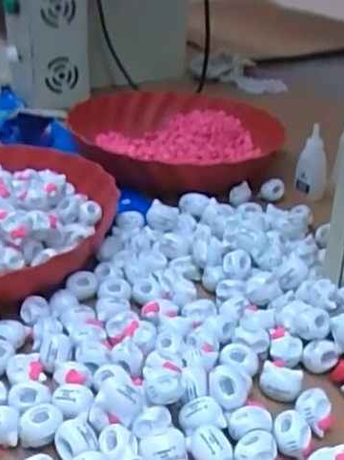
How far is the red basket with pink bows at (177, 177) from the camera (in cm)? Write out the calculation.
Edges: (74, 140), (286, 140)
Actual size ≈ 24.4 cm
Size in pixels = 286 - 74 = 212 px
Focal length ≈ 620 px
Depth = focal length · actual size / size in pixels = 620 · 24.4 / 212 = 71.4 cm
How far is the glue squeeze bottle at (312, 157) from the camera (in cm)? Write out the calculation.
Edges: (315, 122), (315, 201)
Actual size ≈ 8.1 cm
Size in pixels = 201 - 122 = 79 px
Depth = focal length · actual size / size in pixels = 620 · 8.1 / 79 = 63.6 cm
